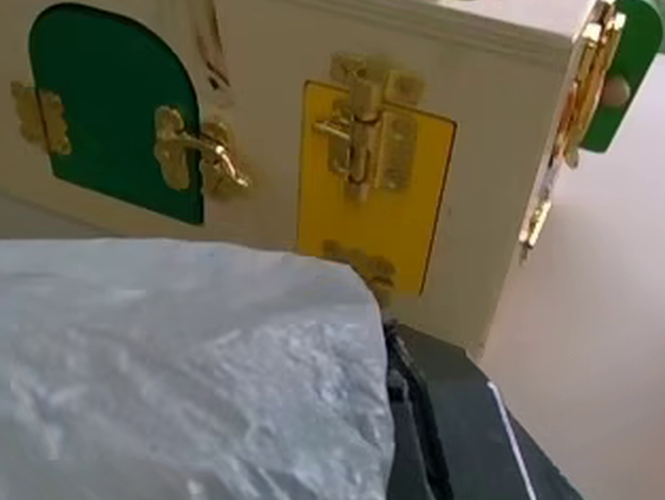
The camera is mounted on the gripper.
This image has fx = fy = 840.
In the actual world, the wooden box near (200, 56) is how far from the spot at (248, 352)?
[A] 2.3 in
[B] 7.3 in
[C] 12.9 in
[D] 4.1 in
[B]

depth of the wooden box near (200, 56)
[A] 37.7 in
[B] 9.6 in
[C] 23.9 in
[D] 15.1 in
[B]

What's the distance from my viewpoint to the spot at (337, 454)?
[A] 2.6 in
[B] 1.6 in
[A]

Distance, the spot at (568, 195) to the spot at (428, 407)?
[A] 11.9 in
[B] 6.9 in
[A]

